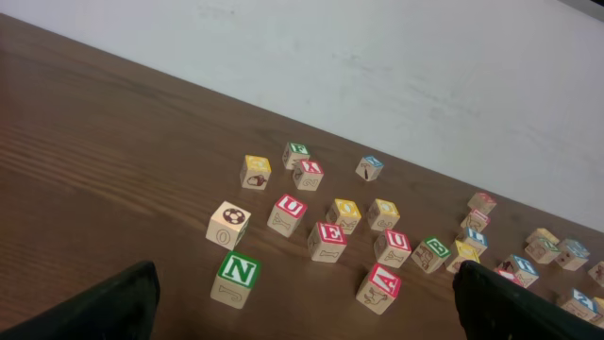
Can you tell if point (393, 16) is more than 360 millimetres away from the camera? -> Yes
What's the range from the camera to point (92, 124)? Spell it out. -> Three hundred eighty-two millimetres
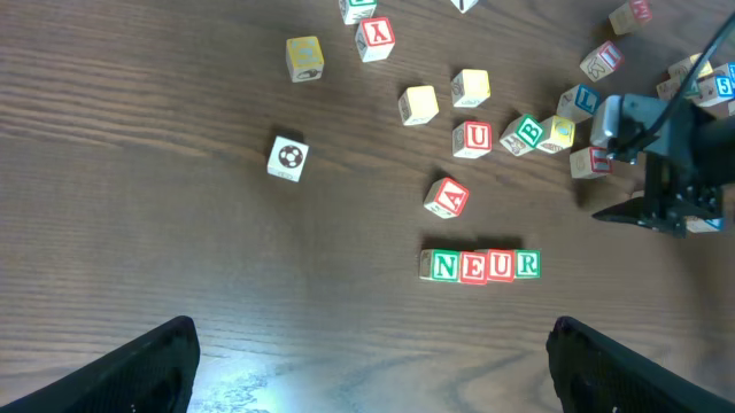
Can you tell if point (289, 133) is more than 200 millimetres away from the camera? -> Yes
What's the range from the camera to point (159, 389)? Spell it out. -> Eighty-four millimetres
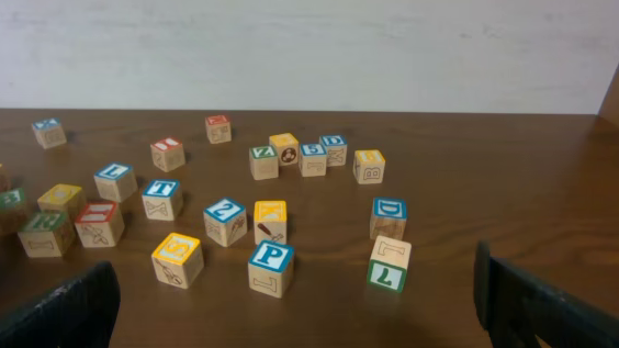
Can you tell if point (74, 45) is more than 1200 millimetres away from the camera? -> No
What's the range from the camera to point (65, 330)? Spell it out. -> Seventy millimetres
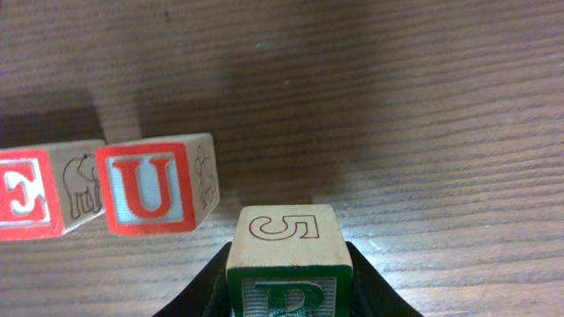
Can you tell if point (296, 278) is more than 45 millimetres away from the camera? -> Yes
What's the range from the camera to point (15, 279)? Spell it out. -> One hundred thirty-two millimetres
